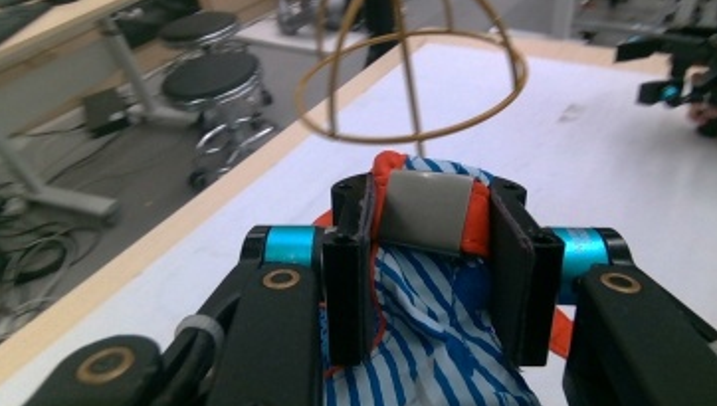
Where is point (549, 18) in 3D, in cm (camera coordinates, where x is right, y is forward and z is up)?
(109.4, 235.9, 105.4)

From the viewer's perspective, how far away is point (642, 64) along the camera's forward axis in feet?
1.990

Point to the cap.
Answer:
[409, 82]

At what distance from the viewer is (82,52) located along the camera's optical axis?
1.698m

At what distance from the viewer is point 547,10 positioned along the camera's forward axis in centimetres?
244.3

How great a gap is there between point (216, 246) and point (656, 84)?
0.470 metres

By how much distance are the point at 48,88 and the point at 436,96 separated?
1.622 meters

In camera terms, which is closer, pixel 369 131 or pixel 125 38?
pixel 369 131

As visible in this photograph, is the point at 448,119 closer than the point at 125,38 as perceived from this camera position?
Yes

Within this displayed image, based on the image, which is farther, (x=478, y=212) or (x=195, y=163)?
(x=195, y=163)

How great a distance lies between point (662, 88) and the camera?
395 mm

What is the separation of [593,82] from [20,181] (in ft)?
6.038

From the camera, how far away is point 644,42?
45.2 cm

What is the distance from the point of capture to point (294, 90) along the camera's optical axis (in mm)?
2136

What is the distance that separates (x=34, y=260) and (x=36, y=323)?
123.9 centimetres

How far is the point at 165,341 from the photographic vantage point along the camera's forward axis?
38.4 cm

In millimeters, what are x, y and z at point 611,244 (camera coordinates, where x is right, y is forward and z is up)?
(47, 78, -8)

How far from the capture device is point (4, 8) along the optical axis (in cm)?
137.9
